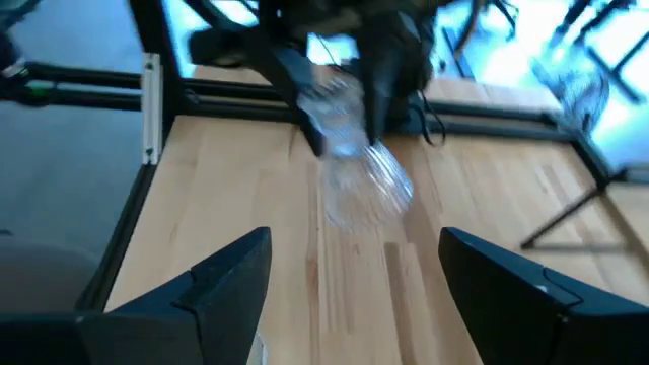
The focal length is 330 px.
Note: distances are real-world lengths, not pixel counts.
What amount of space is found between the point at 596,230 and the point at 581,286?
0.569 metres

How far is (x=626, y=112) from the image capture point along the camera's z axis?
7.965 feet

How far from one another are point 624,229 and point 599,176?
4.02 inches

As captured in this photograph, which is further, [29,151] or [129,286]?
[29,151]

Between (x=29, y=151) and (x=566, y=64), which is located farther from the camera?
(x=566, y=64)

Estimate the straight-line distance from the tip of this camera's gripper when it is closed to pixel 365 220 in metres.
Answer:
0.124

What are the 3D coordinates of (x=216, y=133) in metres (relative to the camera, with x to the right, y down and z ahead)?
(-0.180, -0.079, 0.520)

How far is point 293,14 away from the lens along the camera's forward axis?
7.81 inches

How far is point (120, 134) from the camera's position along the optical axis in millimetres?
1534

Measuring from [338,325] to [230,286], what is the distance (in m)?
0.325

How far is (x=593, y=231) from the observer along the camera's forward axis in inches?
19.77

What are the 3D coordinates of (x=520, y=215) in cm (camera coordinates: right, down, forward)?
(29.2, 5.0, 50.3)

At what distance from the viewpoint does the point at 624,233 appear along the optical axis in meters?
0.508

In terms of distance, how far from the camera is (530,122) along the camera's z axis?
0.645 metres

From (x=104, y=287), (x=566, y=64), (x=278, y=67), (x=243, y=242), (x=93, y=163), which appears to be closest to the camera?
(x=243, y=242)

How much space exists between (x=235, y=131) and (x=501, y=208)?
434 mm

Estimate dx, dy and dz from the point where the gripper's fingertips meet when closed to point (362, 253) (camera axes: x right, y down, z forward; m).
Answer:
(0.031, 0.073, 0.316)

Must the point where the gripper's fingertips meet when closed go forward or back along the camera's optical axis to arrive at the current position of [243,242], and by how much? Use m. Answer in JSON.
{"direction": "back", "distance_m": 0.018}

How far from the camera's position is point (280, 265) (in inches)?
15.74

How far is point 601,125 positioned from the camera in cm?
227.0

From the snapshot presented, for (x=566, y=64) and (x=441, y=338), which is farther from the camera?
(x=566, y=64)

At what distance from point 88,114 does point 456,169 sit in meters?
1.767

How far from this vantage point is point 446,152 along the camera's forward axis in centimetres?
56.6

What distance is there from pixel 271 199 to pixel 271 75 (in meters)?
0.270

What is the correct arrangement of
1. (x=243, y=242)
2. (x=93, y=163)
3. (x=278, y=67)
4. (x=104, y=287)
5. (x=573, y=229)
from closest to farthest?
1. (x=243, y=242)
2. (x=278, y=67)
3. (x=104, y=287)
4. (x=573, y=229)
5. (x=93, y=163)

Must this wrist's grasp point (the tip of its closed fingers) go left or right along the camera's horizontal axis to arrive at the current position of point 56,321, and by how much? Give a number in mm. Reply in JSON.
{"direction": "left", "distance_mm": 39}

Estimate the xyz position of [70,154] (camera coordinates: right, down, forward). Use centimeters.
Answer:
(-113.8, -12.4, 142.7)
